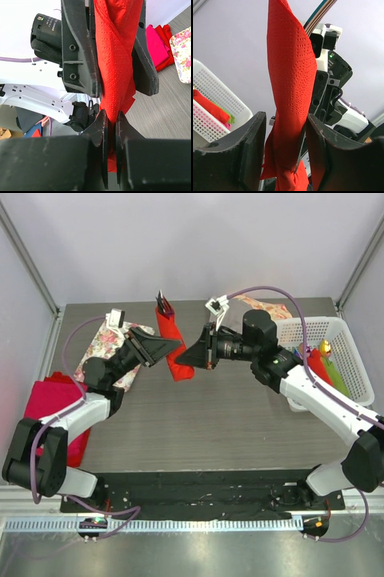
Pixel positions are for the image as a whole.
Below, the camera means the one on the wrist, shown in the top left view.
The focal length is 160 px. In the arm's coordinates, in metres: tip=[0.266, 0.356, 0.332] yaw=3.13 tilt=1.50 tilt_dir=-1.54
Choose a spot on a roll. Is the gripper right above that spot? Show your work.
Roll: pixel (116, 51)
Spot straight below the gripper: (113, 114)
Offset right in the picture ≈ 0.040 m
Offset up in the picture ≈ 0.008 m
Picture right, in the arm's axes = (cos(yaw), sin(yaw)) = (cos(3.13), sin(3.13)) = (-1.000, 0.012)
Picture up, in the arm's axes = (-sin(yaw), cos(yaw)) = (-0.012, -1.000)
Move = offset right × picture right + offset up × picture up = 0.040 × (-1.000, 0.012) + 0.008 × (-0.012, -1.000) = (-0.040, -0.008) m
Target = tip + move = (0.266, 0.356) + (-0.040, -0.008) = (0.226, 0.348) m
Distance to move = √((-0.040)² + (-0.008)²) = 0.041 m
Lined up (within 0.02 m)? 0.041 ≥ 0.02, so no
